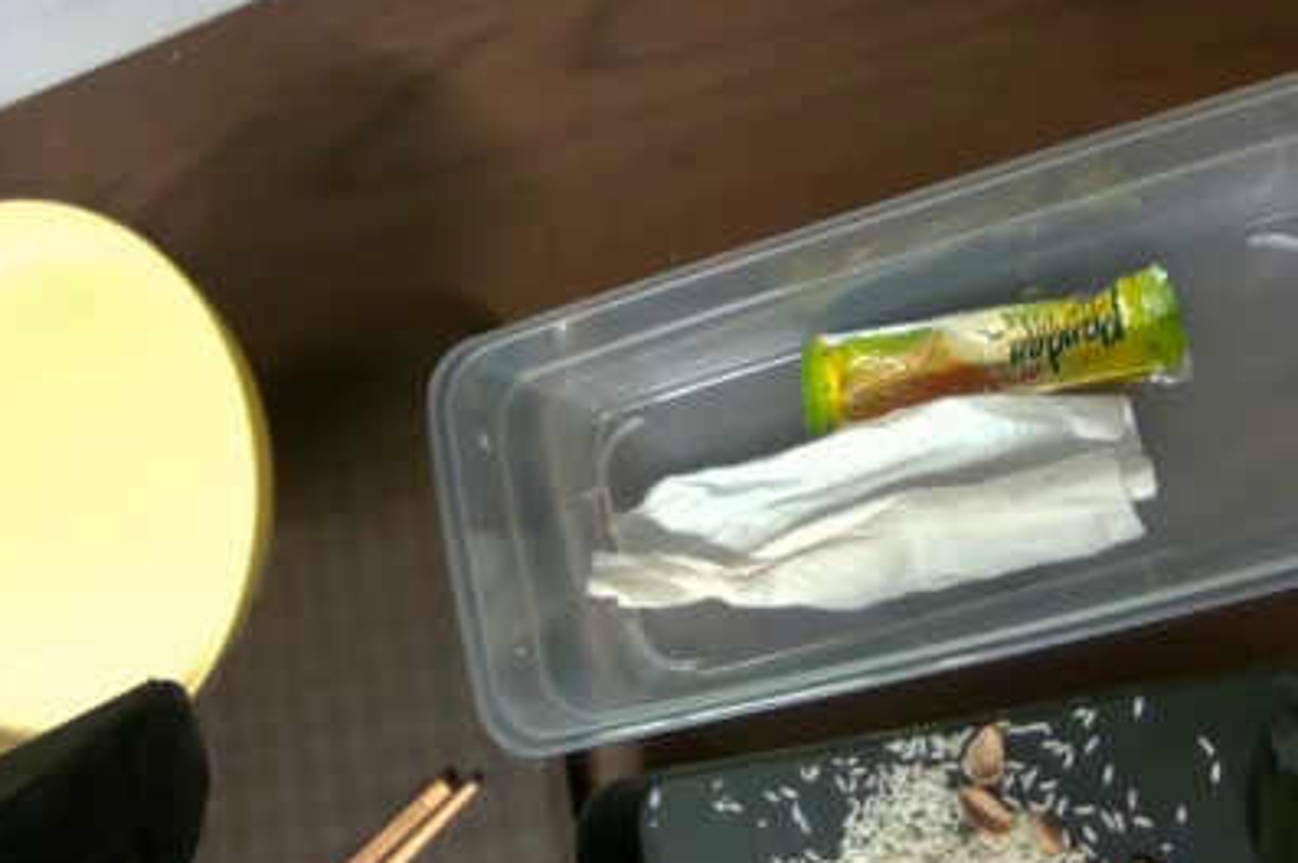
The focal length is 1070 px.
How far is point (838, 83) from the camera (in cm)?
43.2
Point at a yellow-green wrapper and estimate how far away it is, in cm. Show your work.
Location: (1103, 335)
Edge pixels: (807, 399), (1178, 320)
Apparent size = √((1178 − 807)² + (399 − 320)²) = 379 px
Real size ≈ 12.9 cm
Distance from the camera = focal length × real size ÷ apparent size = 1070 × 12.9 ÷ 379 = 36.4 cm
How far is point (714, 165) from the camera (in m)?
0.44
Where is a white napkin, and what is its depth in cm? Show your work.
Location: (979, 488)
Edge pixels: (593, 576), (1138, 448)
Apparent size = √((1138 − 593)² + (576 − 448)²) = 560 px
Real size ≈ 19.4 cm
Distance from the camera = focal length × real size ÷ apparent size = 1070 × 19.4 ÷ 560 = 37.1 cm
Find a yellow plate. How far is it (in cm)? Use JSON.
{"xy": [21, 475], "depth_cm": 35.7}
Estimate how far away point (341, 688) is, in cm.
44.6
